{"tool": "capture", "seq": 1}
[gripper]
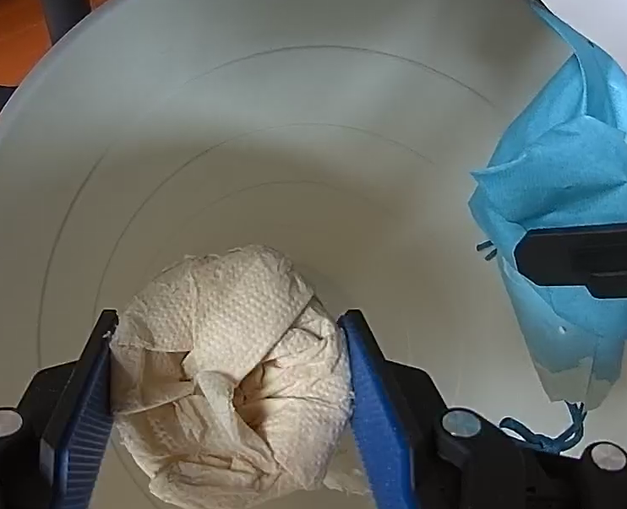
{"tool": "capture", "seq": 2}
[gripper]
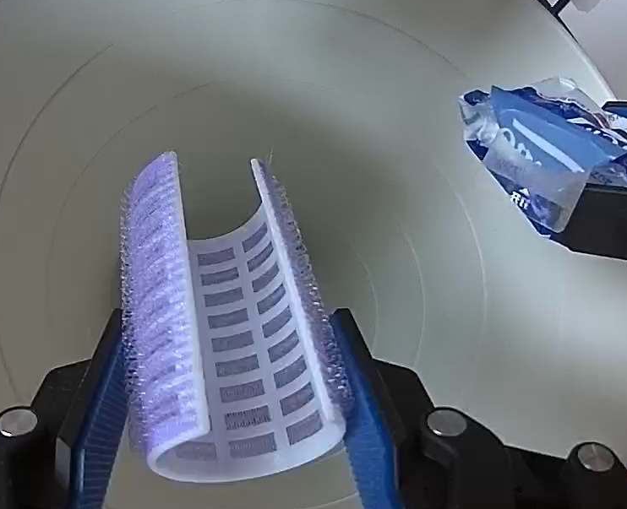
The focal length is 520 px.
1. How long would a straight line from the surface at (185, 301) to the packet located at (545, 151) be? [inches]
roughly 3.7 inches
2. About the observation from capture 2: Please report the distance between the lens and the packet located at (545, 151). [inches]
roughly 4.8 inches
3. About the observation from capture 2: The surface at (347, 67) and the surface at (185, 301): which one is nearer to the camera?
the surface at (185, 301)
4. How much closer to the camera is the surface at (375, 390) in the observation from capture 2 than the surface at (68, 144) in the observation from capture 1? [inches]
2.0 inches
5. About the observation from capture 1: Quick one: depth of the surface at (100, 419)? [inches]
roughly 3.6 inches
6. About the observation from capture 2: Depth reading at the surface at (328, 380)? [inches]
roughly 3.8 inches
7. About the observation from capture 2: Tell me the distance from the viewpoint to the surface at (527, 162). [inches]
roughly 5.0 inches
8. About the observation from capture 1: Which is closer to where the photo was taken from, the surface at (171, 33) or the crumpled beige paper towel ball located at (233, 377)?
the crumpled beige paper towel ball located at (233, 377)
